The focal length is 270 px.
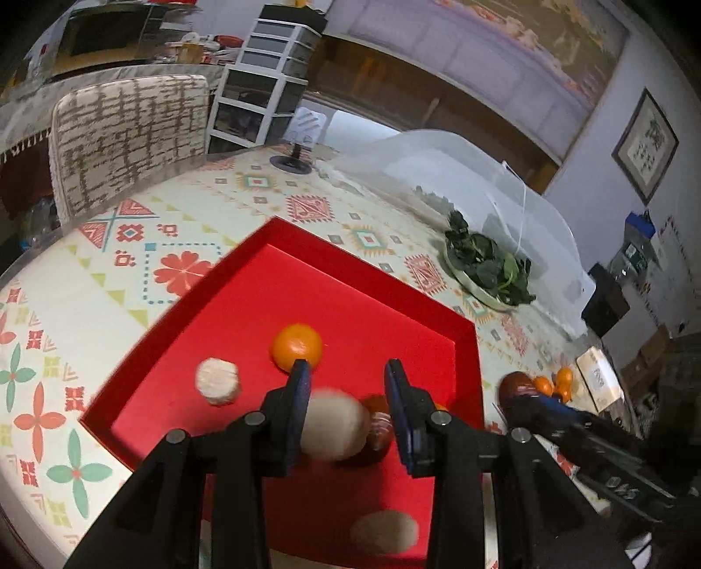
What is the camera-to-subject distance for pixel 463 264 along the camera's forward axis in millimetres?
375

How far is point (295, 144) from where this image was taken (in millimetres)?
400

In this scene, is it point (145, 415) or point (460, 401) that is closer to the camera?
point (145, 415)

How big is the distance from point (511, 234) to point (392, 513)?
2.068 feet

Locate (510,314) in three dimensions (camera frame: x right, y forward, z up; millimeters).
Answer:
(281, 406, -31)

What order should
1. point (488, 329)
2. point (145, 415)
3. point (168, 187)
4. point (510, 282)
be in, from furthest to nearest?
point (510, 282)
point (488, 329)
point (168, 187)
point (145, 415)

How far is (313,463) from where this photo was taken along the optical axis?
0.459 ft

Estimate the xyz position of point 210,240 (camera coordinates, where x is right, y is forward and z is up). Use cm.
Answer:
(-13.6, 23.5, 5.6)

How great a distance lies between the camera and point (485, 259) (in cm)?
38.3

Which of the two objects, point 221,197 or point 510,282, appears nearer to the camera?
point 221,197

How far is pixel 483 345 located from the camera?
1.009 ft

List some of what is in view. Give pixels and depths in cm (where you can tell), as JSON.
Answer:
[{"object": "red tray", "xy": [246, 250], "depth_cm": 21.3}, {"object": "beige fruit", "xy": [335, 423]}, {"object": "small stand", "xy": [295, 159], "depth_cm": 45.7}, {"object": "pale round fruit", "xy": [218, 380], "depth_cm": 13.6}, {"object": "dark brown fruit", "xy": [378, 431], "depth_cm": 14.7}]

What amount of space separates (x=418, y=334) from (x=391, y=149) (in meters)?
0.374

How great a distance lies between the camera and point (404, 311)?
26.9 centimetres

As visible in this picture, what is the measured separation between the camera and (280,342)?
165mm

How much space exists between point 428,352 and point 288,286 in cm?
14.7

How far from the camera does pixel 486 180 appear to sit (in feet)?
1.658

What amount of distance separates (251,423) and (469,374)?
0.206m
